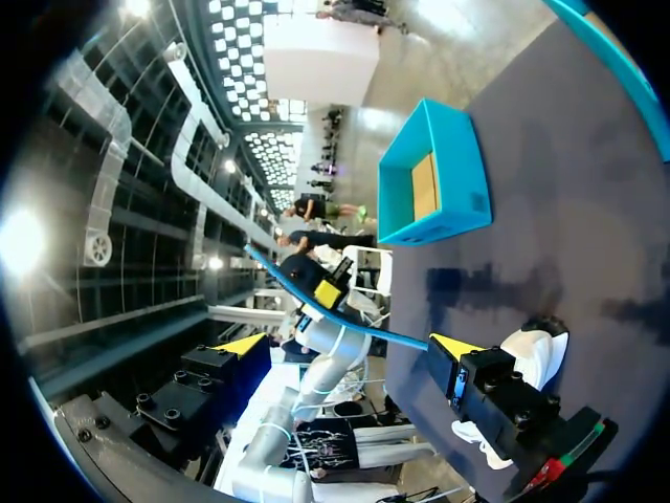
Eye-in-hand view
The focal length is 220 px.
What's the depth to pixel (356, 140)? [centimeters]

513.5 centimeters

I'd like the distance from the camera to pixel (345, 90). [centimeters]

441.2 centimeters

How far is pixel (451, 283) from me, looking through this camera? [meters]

0.537 meters

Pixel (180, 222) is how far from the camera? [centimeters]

459.3 centimeters

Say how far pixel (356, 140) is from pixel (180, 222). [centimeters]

517.3 centimeters

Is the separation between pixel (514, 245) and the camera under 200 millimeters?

no

